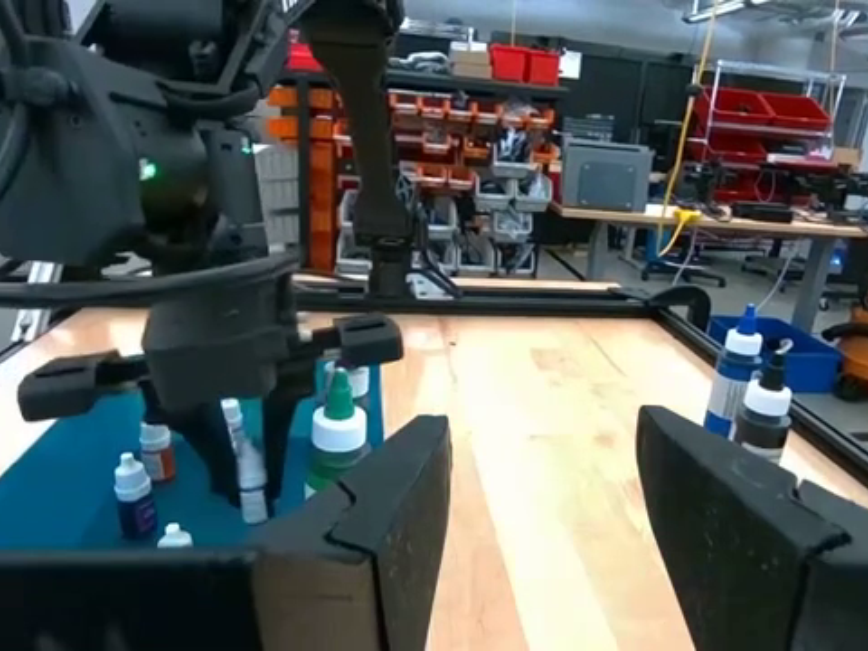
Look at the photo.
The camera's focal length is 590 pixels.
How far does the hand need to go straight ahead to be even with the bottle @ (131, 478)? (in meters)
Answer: 0.179 m
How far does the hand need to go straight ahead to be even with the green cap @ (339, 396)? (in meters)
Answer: 0.168 m
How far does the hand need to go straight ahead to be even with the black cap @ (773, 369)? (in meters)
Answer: 0.255 m
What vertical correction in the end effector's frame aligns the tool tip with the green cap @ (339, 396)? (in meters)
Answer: 0.080 m down
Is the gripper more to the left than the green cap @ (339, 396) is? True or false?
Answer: false
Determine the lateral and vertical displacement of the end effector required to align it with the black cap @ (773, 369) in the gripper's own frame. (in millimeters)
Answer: 177 mm right, then 105 mm down
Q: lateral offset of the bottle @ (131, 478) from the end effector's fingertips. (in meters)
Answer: 0.211 m left
